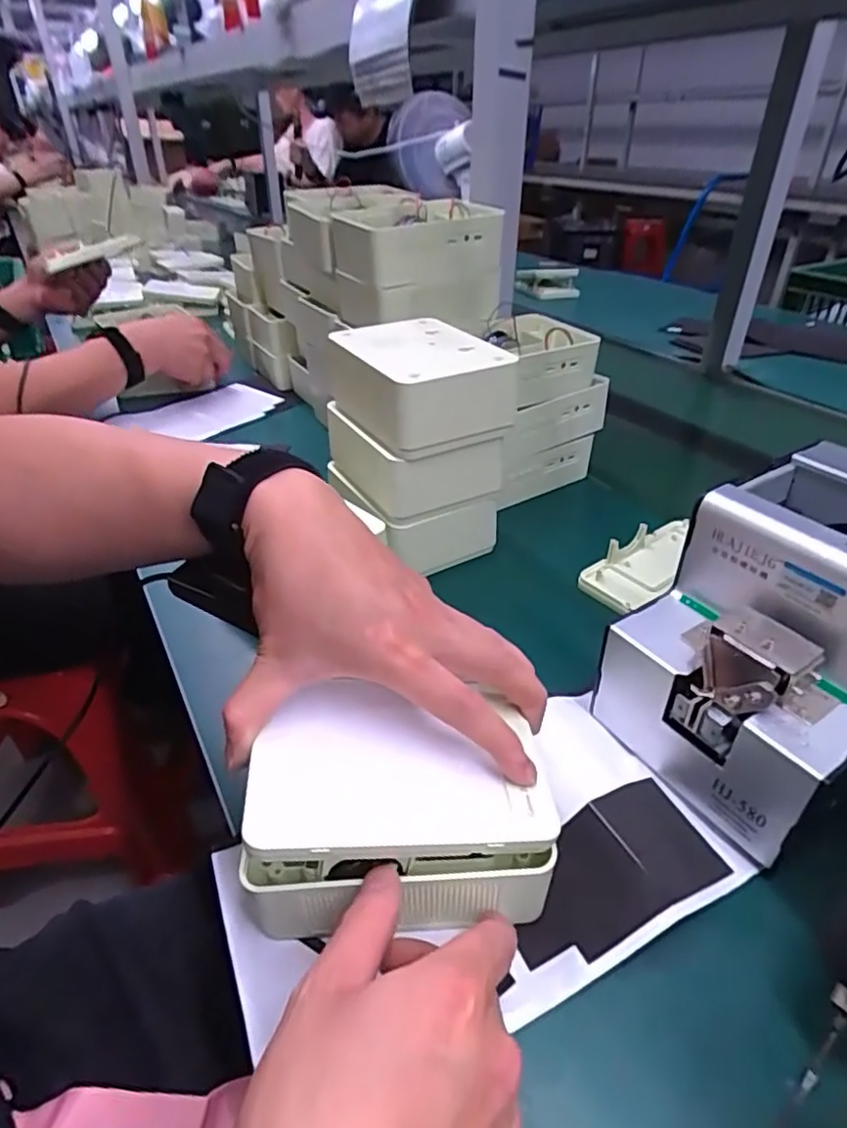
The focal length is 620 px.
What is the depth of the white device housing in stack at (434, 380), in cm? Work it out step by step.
Opposite edges: (332, 387), (517, 387)
Actual span ≈ 14.7 cm
Span in the image = 517 - 332 = 185 px
Distance from the camera = focal length * actual span / span in the image = 620 * 14.7 / 185 = 49.3 cm
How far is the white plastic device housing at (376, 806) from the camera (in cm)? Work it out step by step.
Opposite edges: (240, 826), (560, 826)
Actual span ≈ 15.0 cm
Span in the image = 560 - 240 = 320 px
Distance from the camera = focal length * actual span / span in the image = 620 * 15.0 / 320 = 29.1 cm
